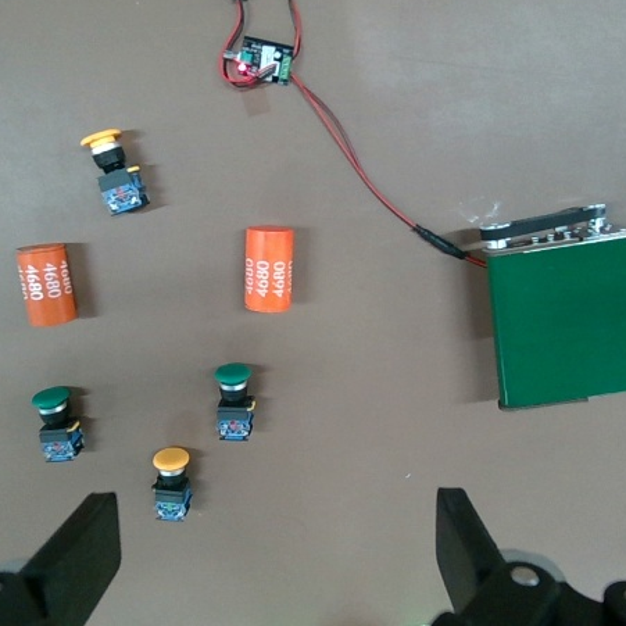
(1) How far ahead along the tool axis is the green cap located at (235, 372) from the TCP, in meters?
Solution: 0.403 meters in the pointing direction.
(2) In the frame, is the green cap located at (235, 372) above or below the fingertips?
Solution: In the frame, the green cap located at (235, 372) is above the fingertips.
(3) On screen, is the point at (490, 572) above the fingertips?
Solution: No.
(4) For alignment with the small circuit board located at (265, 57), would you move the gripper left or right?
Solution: Confirmed: left.
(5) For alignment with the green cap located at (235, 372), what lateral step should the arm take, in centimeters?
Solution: Should be 7.5 centimeters left.
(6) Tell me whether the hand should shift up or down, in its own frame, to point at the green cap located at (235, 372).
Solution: To aim directly at the green cap located at (235, 372), the end effector must shift, in its own frame, down.
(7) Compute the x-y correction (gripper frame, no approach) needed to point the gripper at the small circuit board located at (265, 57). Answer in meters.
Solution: In the gripper's own frame, pointing the fingers straight at the small circuit board located at (265, 57) calls for a shift of 0.037 meters left and 0.258 meters up.
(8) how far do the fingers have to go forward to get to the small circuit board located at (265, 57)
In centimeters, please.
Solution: The small circuit board located at (265, 57) is 36.4 centimeters ahead.
